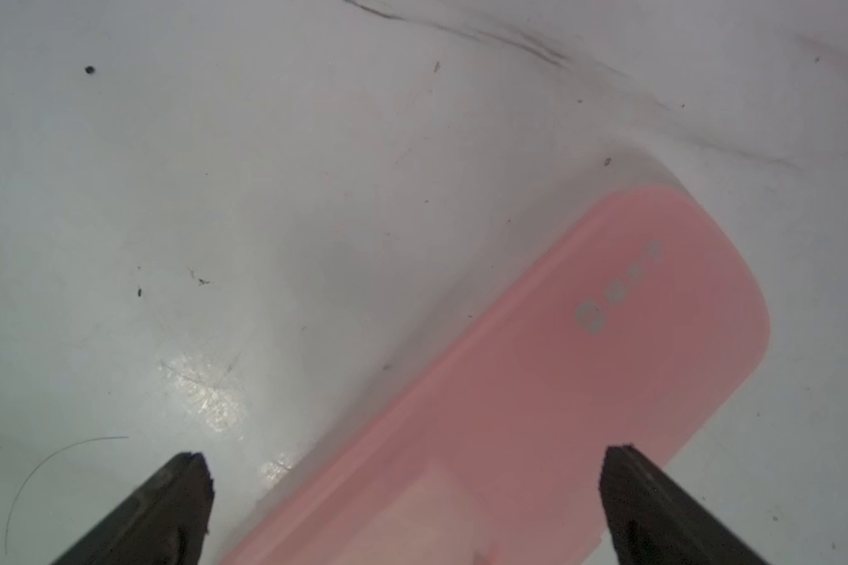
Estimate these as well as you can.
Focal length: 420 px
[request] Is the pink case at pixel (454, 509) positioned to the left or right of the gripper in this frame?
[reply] Right.
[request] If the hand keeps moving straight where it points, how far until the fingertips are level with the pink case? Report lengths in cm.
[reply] 2.7 cm.
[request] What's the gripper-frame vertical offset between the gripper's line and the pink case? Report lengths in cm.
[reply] 6.0 cm down.
